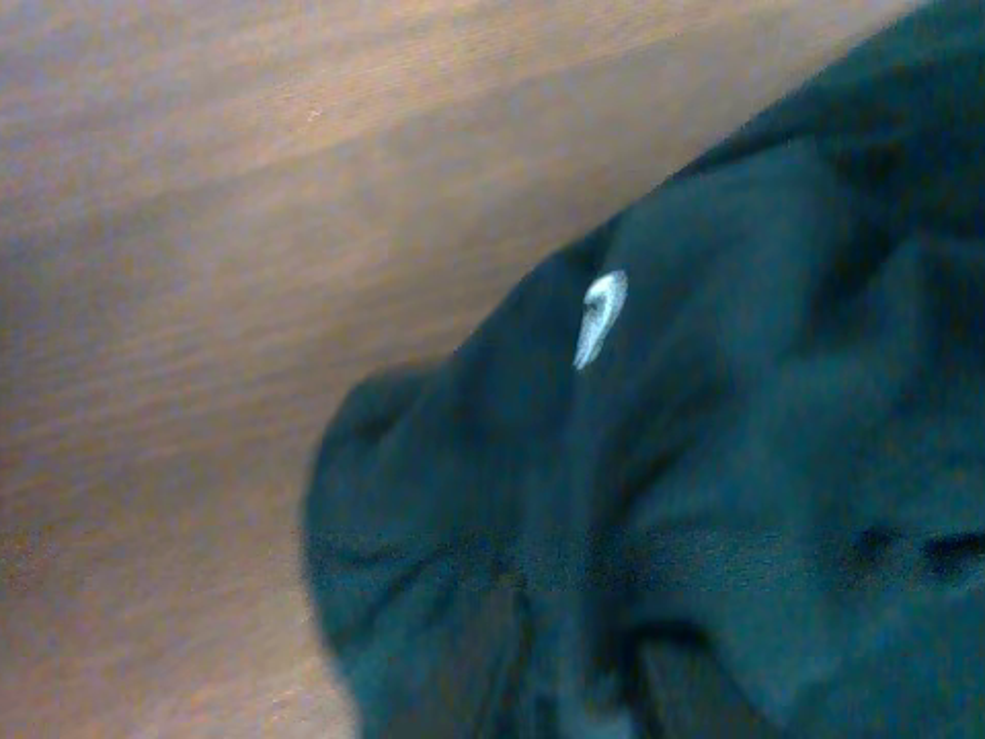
Q1. How far are you from the black fabric located at column 875, row 479? Measure from the fingertips. Measure in mm. Format: JSON
A1. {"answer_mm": 124}

Q2. how far forward along the approach axis is the white printed logo located at column 606, row 298 relative to the finger tips
Measure in mm. Format: JSON
A2. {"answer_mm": 124}

Q3. How far sideways must you move the gripper to be aligned with the white printed logo located at column 606, row 298? Measure in mm. Format: JSON Use signs: + is right.
A3. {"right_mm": 6}

